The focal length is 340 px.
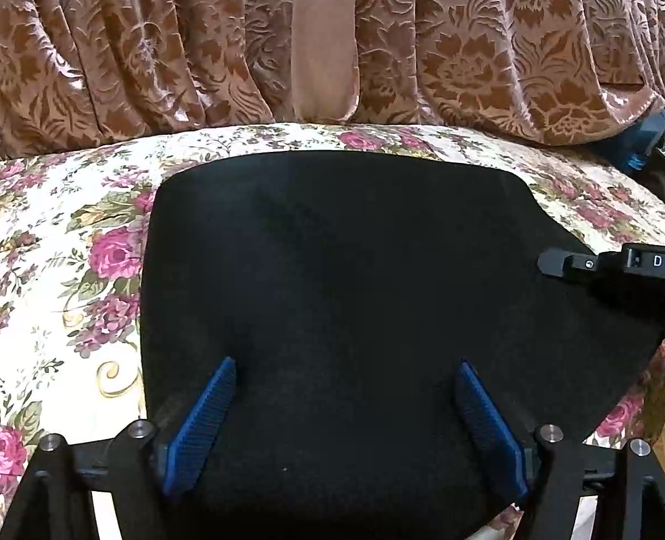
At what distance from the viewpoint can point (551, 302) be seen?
171 millimetres

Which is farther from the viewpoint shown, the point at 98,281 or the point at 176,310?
the point at 98,281

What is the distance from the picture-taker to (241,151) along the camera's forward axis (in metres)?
0.410

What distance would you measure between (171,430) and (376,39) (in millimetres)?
605

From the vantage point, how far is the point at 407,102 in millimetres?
599

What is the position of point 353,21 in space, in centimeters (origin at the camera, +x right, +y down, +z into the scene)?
(2.8, -37.1, 41.0)

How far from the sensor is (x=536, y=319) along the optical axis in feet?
0.533

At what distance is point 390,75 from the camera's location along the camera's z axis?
53.9cm

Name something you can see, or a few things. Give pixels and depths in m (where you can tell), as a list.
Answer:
- black pants (349, 281)
- floral bedspread (16, 270)
- brown floral curtain (182, 20): 0.386 m

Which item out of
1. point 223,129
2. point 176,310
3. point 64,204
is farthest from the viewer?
point 223,129

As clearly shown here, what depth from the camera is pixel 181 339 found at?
0.136m

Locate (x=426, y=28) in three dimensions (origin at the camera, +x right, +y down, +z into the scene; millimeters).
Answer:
(174, -459, 510)

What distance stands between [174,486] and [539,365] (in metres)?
0.163

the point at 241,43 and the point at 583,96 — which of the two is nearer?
the point at 241,43

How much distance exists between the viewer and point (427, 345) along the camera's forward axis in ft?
0.484

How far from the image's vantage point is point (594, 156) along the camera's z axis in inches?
24.24

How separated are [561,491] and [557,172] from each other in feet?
2.220

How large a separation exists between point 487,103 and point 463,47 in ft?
0.436
